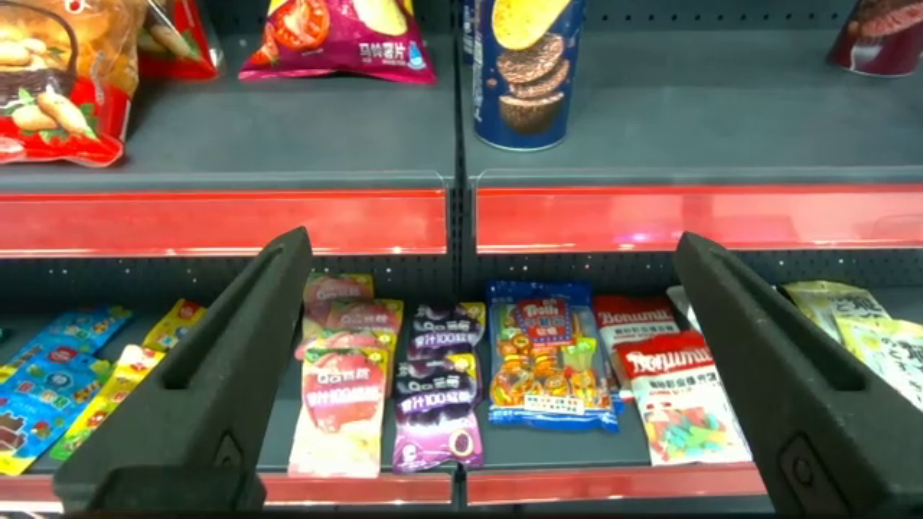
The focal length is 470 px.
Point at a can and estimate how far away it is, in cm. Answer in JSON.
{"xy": [527, 33], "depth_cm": 26.2}
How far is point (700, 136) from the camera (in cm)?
31.5
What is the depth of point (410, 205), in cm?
27.8
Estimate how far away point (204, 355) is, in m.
0.08
